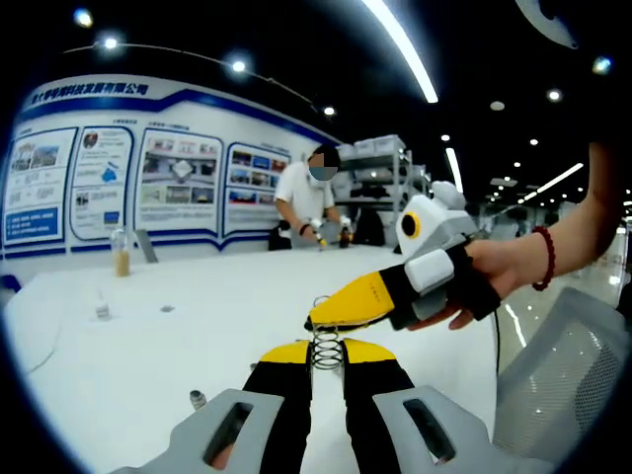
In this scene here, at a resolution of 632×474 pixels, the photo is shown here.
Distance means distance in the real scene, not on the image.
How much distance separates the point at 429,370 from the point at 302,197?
1.45 meters

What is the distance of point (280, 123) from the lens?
2590 mm

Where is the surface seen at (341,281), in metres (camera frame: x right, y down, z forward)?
(0.069, 0.138, 0.715)

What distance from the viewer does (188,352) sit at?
25.0 centimetres

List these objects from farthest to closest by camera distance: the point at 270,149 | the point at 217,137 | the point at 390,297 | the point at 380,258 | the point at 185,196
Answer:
the point at 270,149, the point at 217,137, the point at 185,196, the point at 380,258, the point at 390,297

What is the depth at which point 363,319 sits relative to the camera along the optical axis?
4.51 inches

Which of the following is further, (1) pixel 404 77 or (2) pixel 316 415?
(1) pixel 404 77

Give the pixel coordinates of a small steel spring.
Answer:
(328, 347)

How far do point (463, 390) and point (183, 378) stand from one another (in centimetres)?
37.2

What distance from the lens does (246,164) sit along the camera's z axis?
7.545ft

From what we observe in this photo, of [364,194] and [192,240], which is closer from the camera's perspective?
[192,240]

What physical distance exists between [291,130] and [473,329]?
313.5cm

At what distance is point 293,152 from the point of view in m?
2.85

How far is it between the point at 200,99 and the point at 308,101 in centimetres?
162.5

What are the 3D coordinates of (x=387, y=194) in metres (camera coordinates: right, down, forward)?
(0.761, -0.551, 2.280)

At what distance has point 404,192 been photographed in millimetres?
3058

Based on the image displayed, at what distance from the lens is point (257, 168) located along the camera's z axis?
95.59 inches

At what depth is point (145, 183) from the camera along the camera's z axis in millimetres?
1421
